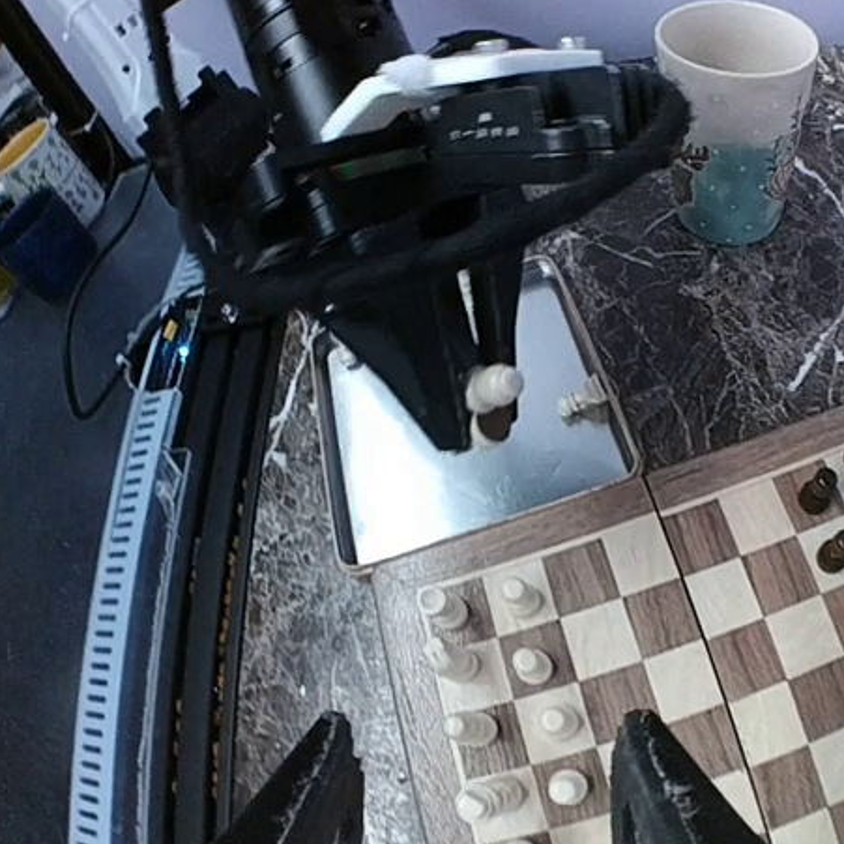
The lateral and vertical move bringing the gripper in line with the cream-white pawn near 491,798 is 0.3 cm to the right and 16.6 cm down.
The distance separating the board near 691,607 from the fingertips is 20.2 cm.
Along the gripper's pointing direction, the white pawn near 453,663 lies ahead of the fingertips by 13.5 cm.
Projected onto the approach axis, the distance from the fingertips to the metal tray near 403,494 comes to 23.9 cm.
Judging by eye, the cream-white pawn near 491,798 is 24.3 cm from the camera.
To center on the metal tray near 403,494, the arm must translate left.
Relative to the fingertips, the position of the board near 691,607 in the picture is higher.
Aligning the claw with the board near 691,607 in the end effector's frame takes 9.2 cm to the right and 10.6 cm down.
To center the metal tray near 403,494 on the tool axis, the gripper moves 4.6 cm to the left and 10.5 cm down.
